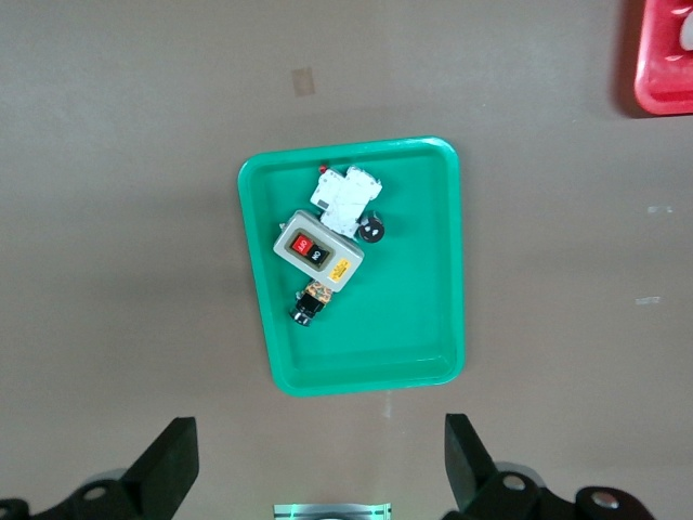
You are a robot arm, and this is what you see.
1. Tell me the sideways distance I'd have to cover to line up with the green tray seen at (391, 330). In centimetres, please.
right by 6.7cm
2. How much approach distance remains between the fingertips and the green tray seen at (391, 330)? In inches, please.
16.4in
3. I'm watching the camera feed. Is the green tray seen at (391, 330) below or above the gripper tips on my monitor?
above
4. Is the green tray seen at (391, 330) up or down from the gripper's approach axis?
down
